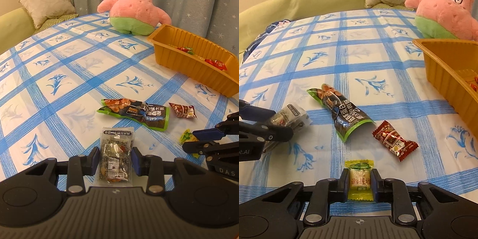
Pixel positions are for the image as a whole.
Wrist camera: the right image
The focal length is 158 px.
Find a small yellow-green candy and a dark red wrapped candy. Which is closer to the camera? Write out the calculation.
Small yellow-green candy: pixel (360, 175), depth ≈ 13.8 cm
Dark red wrapped candy: pixel (394, 139), depth ≈ 18.0 cm
Depths: 13.8 < 18.0
Answer: small yellow-green candy
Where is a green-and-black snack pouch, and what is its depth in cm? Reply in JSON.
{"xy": [339, 111], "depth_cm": 20.1}
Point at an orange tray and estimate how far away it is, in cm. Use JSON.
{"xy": [465, 106], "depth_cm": 17.9}
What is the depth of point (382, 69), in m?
0.277
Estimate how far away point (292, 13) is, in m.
0.992
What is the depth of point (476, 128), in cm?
17.4
